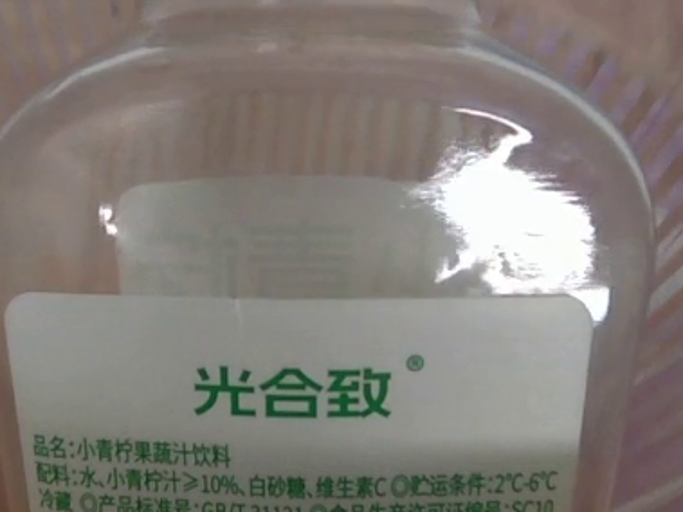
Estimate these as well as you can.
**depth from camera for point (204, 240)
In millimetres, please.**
71

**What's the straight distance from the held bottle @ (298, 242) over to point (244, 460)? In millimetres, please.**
22

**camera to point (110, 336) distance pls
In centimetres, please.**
6.7

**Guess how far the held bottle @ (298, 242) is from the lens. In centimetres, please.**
7.1

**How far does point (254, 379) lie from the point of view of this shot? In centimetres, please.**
6.8

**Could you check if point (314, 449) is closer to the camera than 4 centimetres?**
no

